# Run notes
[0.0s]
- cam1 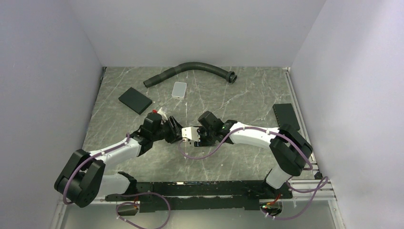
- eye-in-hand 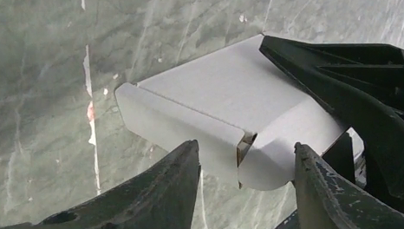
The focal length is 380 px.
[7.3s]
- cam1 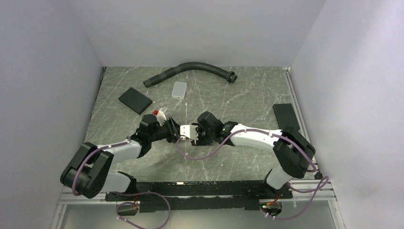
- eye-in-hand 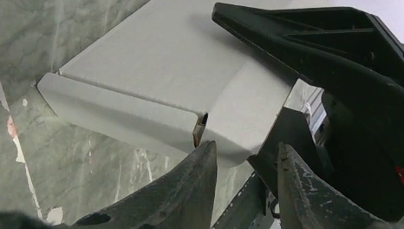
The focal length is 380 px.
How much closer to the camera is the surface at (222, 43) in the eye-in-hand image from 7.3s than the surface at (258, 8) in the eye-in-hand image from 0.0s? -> 0.075 metres
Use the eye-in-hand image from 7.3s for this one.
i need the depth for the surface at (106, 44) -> 0.201 metres
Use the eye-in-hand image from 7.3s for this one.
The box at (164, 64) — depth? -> 0.184 metres
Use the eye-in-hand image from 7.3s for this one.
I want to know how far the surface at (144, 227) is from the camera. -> 0.070 metres
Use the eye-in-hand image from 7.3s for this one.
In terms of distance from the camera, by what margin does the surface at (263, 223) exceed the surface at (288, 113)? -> 0.281 metres
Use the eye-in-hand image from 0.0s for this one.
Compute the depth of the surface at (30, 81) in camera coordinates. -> 0.169 metres
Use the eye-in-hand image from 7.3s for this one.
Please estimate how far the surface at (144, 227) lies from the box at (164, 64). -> 0.122 metres
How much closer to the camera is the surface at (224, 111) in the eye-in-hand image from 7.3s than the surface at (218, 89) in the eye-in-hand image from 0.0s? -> 0.039 metres
